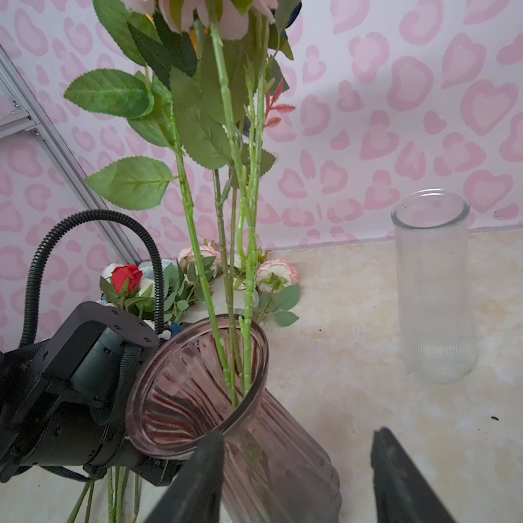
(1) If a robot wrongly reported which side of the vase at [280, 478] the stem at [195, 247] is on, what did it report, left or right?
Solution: Right
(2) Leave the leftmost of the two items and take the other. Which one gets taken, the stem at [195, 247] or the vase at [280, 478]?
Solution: The vase
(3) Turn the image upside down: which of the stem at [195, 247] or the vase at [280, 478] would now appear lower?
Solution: The stem
